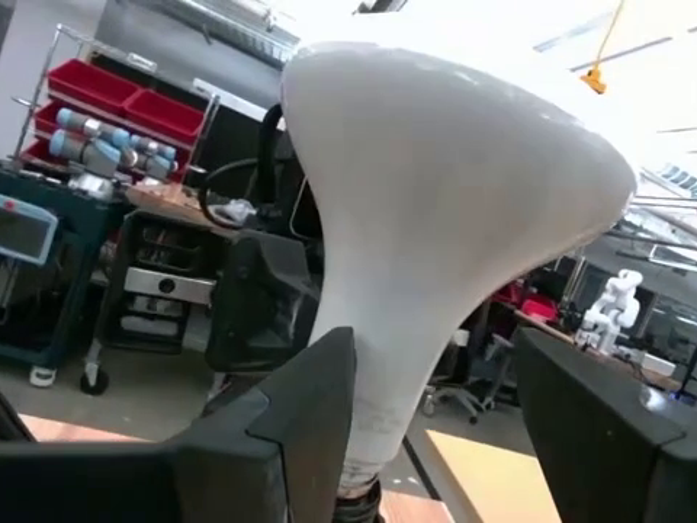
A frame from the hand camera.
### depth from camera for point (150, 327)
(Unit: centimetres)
About 21 centimetres from the camera.

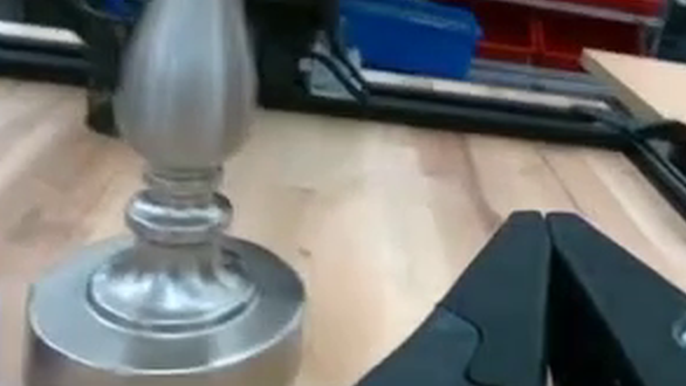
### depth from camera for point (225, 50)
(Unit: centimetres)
About 32 centimetres from the camera.

